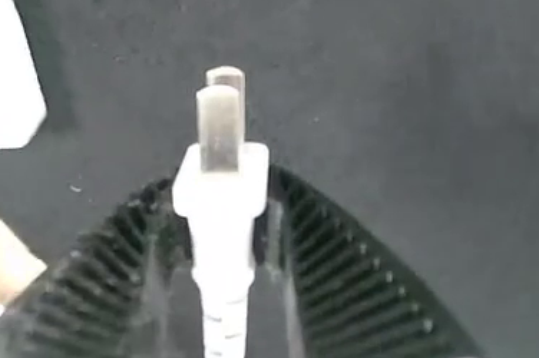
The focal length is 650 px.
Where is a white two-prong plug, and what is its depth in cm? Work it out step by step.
Location: (220, 185)
Endpoints: (176, 212), (253, 222)
Apparent size = √((253 - 176)² + (222 - 212)²) = 78 px
Actual size ≈ 1.4 cm
Depth = focal length × actual size / apparent size = 650 × 1.4 / 78 = 11.7 cm
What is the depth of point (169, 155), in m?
0.207
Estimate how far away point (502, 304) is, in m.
0.233
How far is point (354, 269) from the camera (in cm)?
10.1
